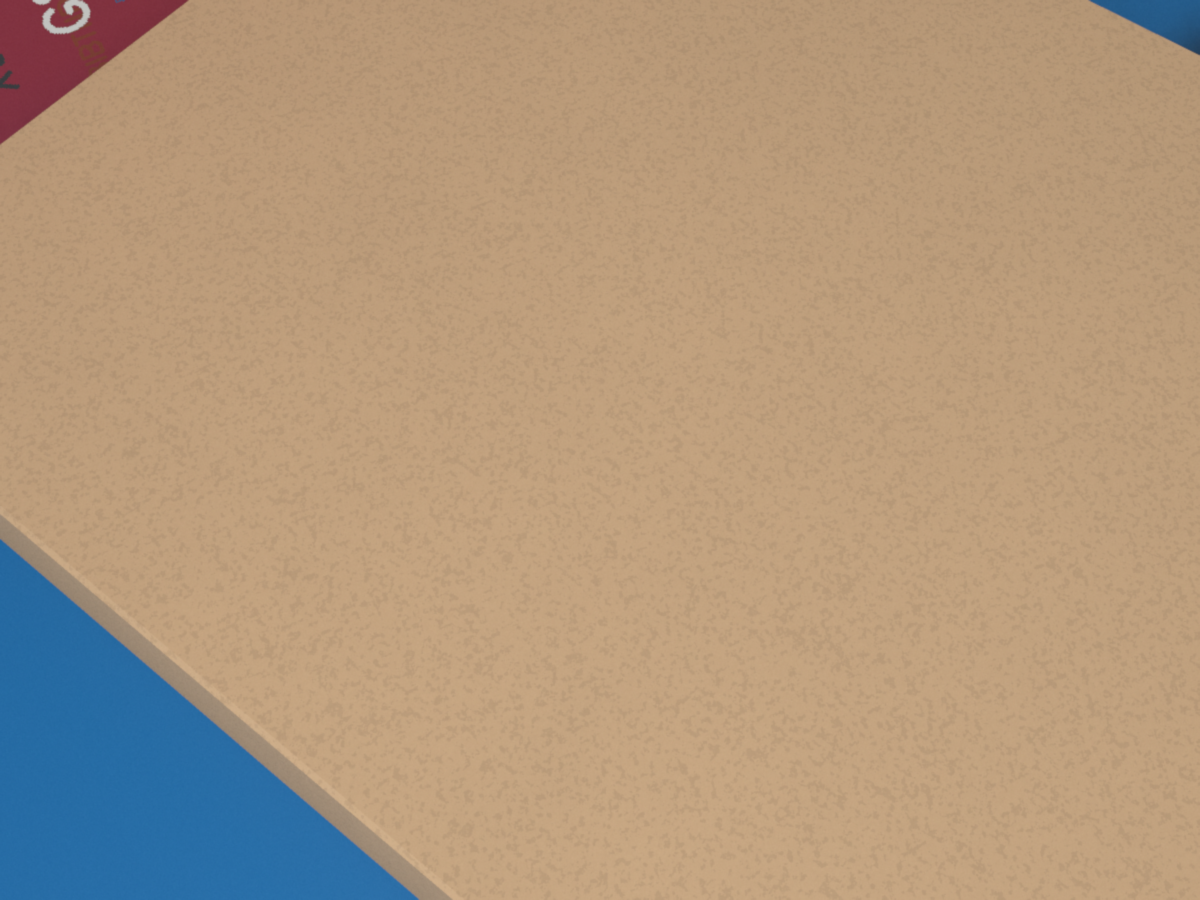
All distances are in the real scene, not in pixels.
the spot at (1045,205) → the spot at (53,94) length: 22.4 centimetres
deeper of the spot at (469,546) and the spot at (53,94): The spot at (53,94)
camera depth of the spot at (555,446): 17.4 centimetres
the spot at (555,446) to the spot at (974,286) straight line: 6.8 centimetres
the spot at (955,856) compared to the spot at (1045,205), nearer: The spot at (955,856)
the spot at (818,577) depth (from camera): 16.5 centimetres
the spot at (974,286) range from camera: 18.7 centimetres
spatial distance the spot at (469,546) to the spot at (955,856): 7.2 centimetres
